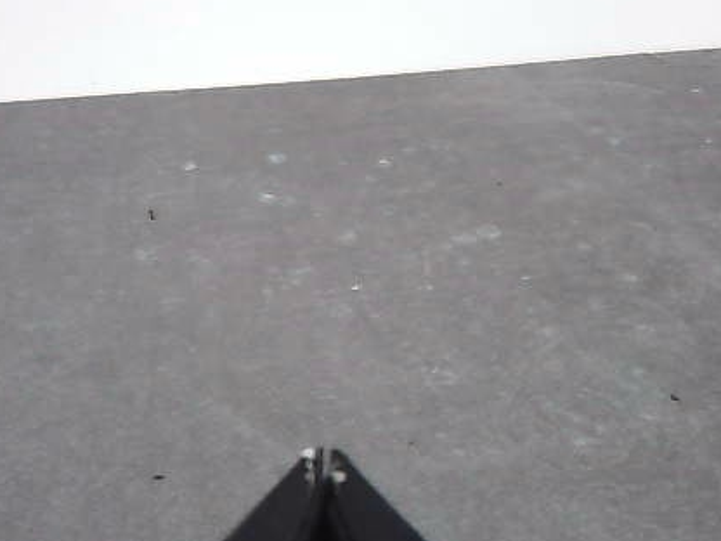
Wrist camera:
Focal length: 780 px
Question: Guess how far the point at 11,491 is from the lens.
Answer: roughly 29.1 cm

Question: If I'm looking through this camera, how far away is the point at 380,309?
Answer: roughly 41.0 cm

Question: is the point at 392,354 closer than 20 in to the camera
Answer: yes

